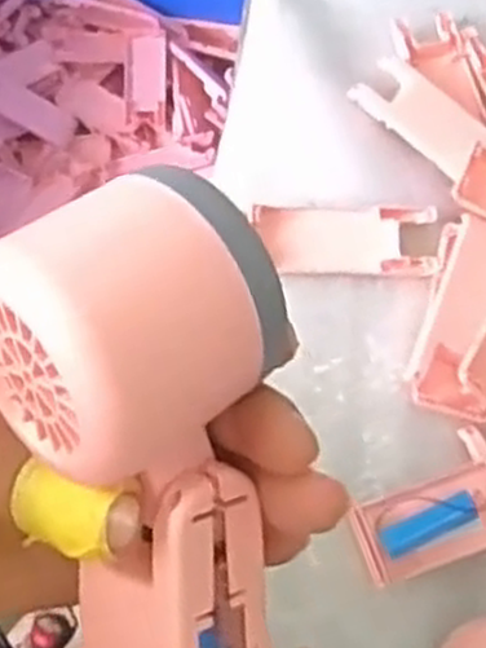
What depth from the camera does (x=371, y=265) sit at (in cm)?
54.9

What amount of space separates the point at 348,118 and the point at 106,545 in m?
0.409

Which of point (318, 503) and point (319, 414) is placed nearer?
point (318, 503)

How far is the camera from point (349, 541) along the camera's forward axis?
507 millimetres

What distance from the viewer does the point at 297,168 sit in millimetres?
567

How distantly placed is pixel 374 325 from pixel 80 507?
33.7 centimetres

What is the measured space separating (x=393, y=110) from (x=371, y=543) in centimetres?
24.4

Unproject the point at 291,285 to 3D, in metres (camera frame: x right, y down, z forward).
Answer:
(0.027, -0.023, 0.551)

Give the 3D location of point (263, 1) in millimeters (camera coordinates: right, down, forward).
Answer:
(14, -209, 603)

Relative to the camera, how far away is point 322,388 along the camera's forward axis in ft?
1.739

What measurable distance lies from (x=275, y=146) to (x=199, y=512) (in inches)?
14.96

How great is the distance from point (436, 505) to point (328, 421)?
2.63 inches

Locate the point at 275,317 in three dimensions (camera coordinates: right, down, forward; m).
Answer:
(0.008, -0.002, 0.230)

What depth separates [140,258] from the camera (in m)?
0.199

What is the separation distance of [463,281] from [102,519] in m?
0.358

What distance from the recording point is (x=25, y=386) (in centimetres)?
21.3

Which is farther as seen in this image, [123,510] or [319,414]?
[319,414]

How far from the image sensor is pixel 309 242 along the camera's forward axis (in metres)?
0.554

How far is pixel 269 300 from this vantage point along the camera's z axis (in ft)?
0.753

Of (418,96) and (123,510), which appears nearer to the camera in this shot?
(123,510)

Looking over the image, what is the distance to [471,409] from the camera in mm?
525
